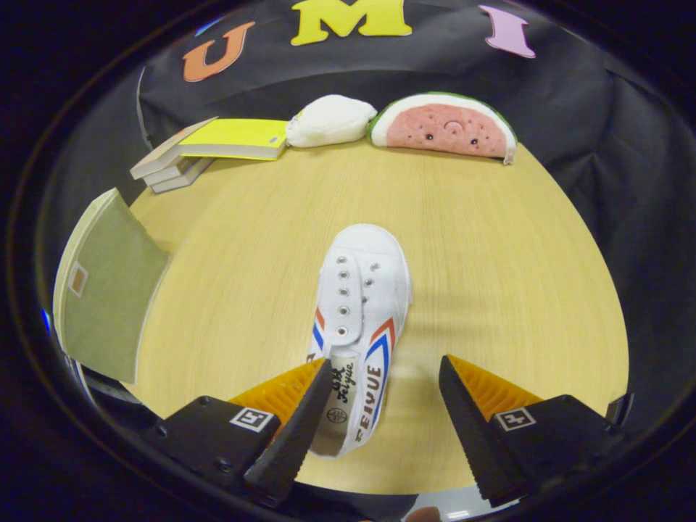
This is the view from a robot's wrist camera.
Q1. Which is further into the scene, the spot at pixel [427, 275] or the white canvas sneaker at [359, 319]? Reply in plain English.
A1. It's the spot at pixel [427, 275].

Q2. Tell me the distance from the viewpoint to the desk at [497, 254]. (in millimetres) Reply in plain English.
A2. The desk at [497, 254] sits about 231 mm away.

Q3. Depth-wise, the spot at pixel [370, 330] or the spot at pixel [228, 136]: which comes first? Reply in plain English.
A3. The closer one is the spot at pixel [370, 330].

Q4. Camera-wise, the spot at pixel [262, 165] or the spot at pixel [452, 320], which is closer? Reply in plain English.
A4. The spot at pixel [452, 320], I think.

Q5. Identify whichever of the spot at pixel [477, 278] and the spot at pixel [272, 277] lies farther from the camera. Reply in plain English.
A5. I think the spot at pixel [272, 277].

Q6. dist the white canvas sneaker at [359, 319] to the desk at [497, 254], in millimetres? Reply in plain English.
A6. Just about 183 mm.

Q7. Find the real distance, not the image one, between the spot at pixel [272, 277] and the spot at pixel [228, 136]. (in millimetres) Reply in plain English.
A7. Just about 441 mm.

